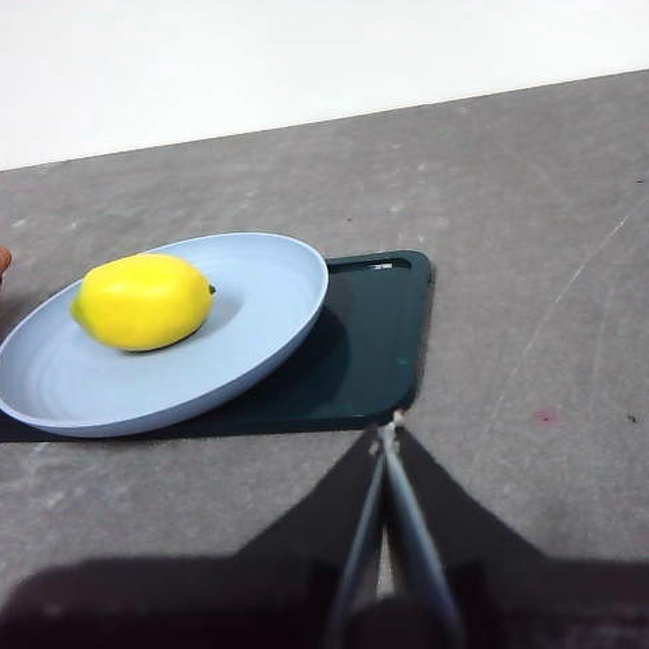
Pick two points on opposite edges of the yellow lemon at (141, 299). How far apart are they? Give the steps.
Actual span ~ 5.7 cm
Edges: (141, 254), (141, 350)
Span in pixels = 350 - 254 = 96 px
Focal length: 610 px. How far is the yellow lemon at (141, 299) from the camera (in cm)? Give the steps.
Depth = focal length * actual span / span in pixels = 610 * 5.7 / 96 = 36.2 cm
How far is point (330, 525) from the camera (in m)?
0.087
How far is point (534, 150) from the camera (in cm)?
55.1
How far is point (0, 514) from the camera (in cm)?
29.9
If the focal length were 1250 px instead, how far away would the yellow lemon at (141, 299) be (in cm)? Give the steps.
Depth = focal length * actual span / span in pixels = 1250 * 5.7 / 96 = 74.2 cm
